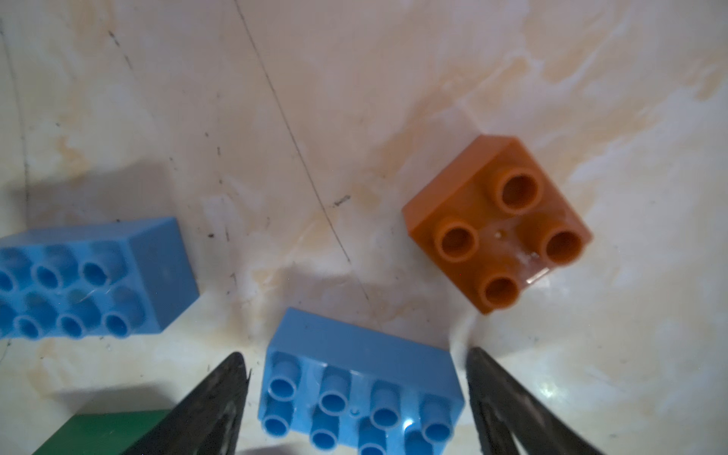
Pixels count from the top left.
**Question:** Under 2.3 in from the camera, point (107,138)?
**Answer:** no

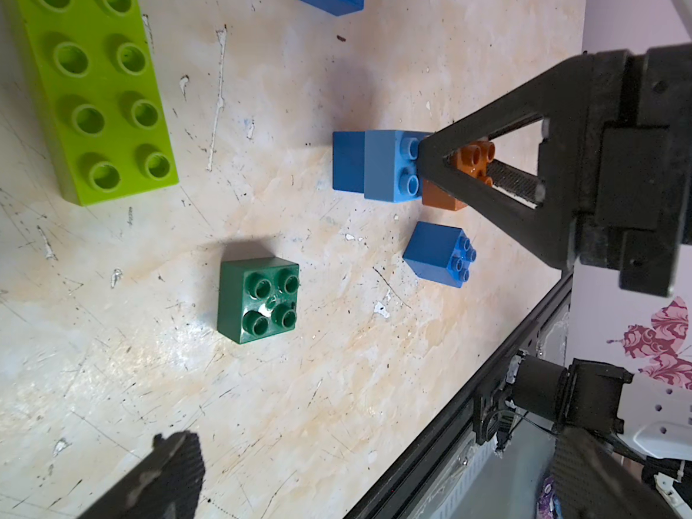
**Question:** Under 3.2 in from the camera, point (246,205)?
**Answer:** no

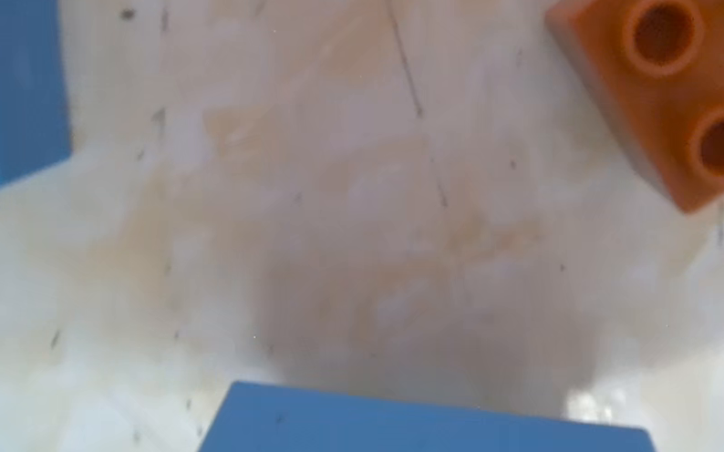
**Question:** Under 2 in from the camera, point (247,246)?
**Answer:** no

